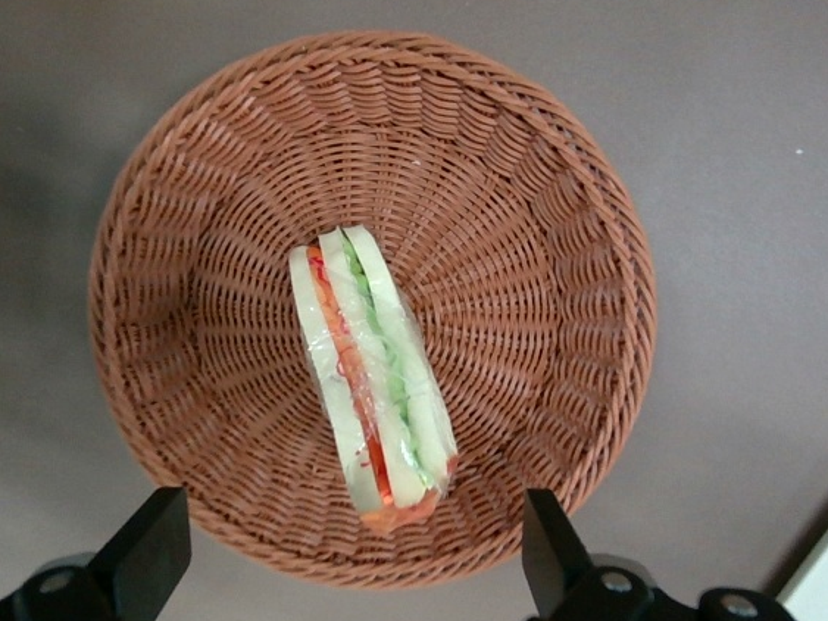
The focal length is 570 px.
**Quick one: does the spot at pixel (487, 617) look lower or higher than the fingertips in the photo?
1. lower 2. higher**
1

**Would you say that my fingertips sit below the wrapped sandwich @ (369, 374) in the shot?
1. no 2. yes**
2

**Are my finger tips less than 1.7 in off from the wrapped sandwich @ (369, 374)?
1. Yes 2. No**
2

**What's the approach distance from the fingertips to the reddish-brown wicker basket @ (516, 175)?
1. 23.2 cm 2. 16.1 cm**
2

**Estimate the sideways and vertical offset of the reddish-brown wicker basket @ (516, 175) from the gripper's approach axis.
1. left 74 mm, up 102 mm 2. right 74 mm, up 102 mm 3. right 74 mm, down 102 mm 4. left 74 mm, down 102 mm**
2

